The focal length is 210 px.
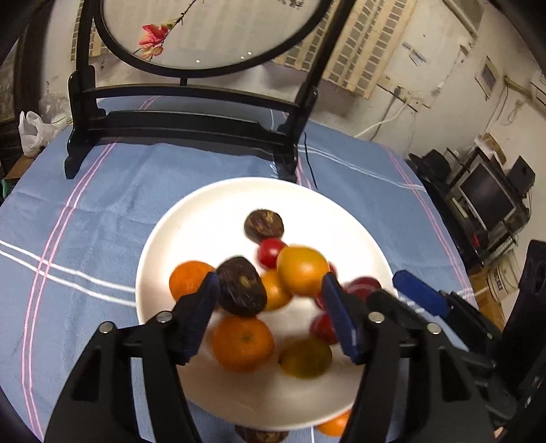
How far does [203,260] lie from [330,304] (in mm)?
134

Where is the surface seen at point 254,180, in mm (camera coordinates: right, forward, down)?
(-18, 241, -51)

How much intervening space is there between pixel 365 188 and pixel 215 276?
14.15 inches

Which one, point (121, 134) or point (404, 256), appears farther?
point (404, 256)

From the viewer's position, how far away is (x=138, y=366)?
11.5 cm

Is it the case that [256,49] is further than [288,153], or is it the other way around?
[288,153]

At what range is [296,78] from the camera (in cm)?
77.7

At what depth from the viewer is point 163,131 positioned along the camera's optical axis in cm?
25.8

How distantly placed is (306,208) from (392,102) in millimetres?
1051

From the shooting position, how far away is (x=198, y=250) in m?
0.19

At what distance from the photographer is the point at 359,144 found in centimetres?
52.2

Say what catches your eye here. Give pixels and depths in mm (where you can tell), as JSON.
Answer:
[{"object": "white plate", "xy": [191, 218], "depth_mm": 200}, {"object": "brown fruit", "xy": [260, 434]}]

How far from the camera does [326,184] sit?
0.35 meters

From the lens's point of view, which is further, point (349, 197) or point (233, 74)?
point (233, 74)

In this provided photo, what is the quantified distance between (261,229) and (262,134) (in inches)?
6.45

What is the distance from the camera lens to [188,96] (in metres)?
0.23

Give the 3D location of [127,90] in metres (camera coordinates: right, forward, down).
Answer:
(-0.195, 0.193, -0.183)

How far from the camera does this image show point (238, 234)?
219 mm
